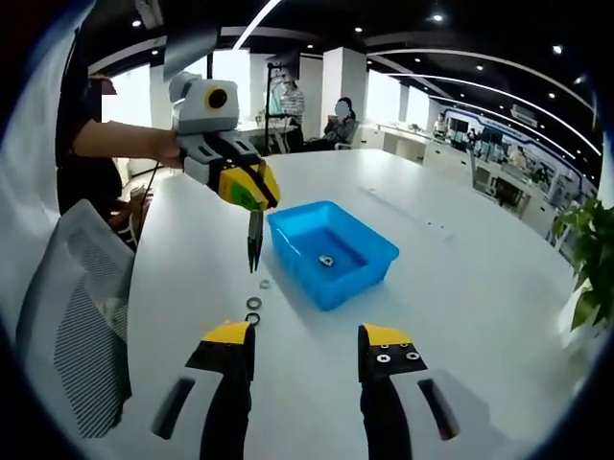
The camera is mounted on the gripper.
depth from camera for the tweezers at (255, 240)
186 mm or so.
Give me the range from the camera to the container at (347, 284).
209 mm, roughly.
What's the camera depth reading for the washers at (253, 302)?
That's 233 mm.
In this image, which is closer: pixel (156, 285) or pixel (257, 364)?
Pixel (257, 364) is closer.
Along the viewing direction, how far away is pixel (305, 254)?
That's 308 mm.
